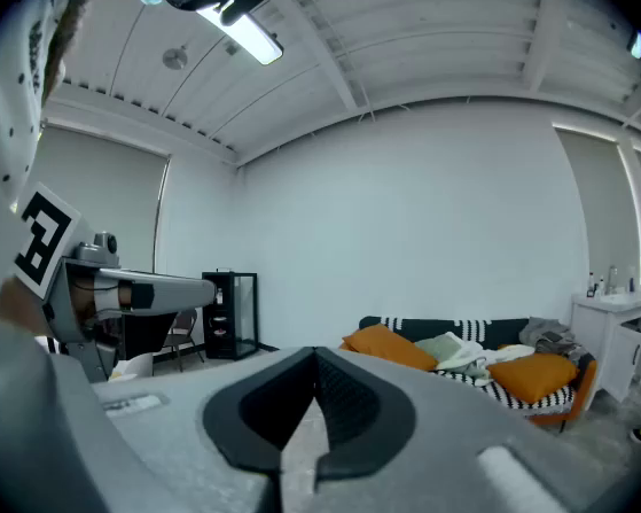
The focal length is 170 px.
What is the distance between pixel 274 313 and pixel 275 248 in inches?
30.09

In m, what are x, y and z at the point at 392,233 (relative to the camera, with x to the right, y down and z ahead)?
(0.612, -0.195, 1.403)

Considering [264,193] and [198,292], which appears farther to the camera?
[264,193]

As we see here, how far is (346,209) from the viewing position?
63.31 inches

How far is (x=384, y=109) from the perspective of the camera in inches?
58.26

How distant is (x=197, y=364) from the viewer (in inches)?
54.91

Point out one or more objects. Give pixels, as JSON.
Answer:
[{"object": "sofa", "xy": [508, 398]}]

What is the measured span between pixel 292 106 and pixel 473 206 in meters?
2.007

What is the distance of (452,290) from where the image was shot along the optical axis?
1144 mm

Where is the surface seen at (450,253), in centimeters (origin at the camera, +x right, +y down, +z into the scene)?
(101.2, -3.0, 117.6)

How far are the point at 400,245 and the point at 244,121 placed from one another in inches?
87.54

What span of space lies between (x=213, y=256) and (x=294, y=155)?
169.0cm

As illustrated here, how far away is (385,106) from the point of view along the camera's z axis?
1337 millimetres

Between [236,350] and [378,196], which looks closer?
[378,196]

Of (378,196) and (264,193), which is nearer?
(378,196)

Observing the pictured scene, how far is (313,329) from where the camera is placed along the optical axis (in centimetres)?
166.6

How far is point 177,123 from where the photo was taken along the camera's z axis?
143.2 cm

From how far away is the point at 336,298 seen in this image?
1.585 m
